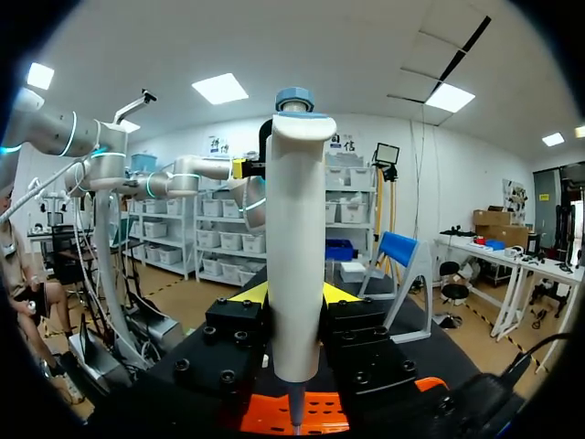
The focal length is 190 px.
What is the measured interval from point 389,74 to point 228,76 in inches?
72.70

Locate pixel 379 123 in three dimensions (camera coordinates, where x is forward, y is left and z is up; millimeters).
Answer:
(2580, -1298, 1396)

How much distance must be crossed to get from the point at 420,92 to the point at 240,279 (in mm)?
3316

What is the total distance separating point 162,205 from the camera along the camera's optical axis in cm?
273.9

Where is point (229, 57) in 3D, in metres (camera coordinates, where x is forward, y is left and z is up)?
(1.412, 0.686, 1.611)

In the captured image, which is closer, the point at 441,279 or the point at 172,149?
the point at 441,279

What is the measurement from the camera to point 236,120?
291.2 centimetres

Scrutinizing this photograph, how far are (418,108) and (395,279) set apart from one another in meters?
2.706

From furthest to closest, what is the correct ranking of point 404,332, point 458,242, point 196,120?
point 196,120, point 458,242, point 404,332

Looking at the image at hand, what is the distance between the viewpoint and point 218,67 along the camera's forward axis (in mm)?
1549

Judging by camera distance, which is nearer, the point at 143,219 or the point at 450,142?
the point at 450,142

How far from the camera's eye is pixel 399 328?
1.388 ft

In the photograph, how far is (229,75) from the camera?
171.6 centimetres

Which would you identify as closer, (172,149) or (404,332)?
(404,332)

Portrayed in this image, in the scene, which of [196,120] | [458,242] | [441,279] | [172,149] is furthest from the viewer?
[172,149]

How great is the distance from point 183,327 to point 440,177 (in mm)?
3896

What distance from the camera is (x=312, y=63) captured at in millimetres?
1587

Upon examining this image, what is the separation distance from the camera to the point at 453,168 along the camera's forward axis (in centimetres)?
239.9

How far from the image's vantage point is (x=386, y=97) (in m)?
2.048

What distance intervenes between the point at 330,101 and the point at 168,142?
317.3 cm

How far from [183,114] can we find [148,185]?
265.9cm

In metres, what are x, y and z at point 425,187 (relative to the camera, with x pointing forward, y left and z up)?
(2.491, -1.998, 0.396)

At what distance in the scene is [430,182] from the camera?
247.7cm
